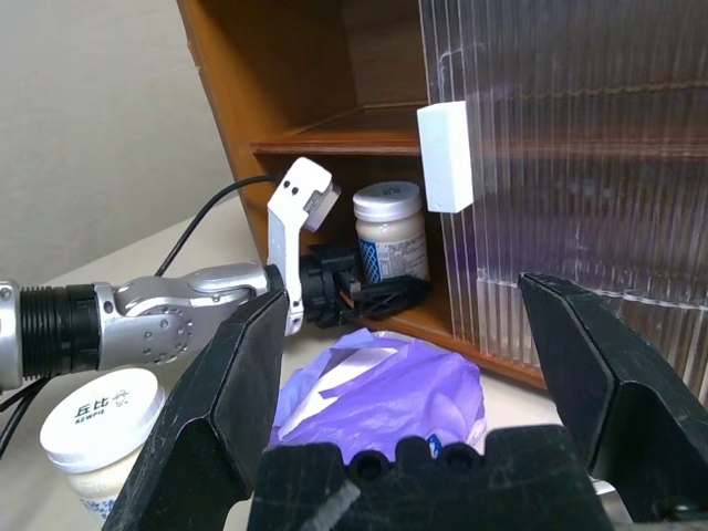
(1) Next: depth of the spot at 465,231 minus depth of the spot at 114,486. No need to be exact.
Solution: 0.06 meters
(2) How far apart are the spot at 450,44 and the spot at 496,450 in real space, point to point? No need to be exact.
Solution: 0.20 meters
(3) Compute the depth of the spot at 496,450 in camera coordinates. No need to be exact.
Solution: 0.06 meters
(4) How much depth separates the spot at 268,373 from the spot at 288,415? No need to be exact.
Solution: 0.13 meters
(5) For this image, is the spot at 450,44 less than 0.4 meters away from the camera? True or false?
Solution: true
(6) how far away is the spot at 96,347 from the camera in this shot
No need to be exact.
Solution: 0.25 meters
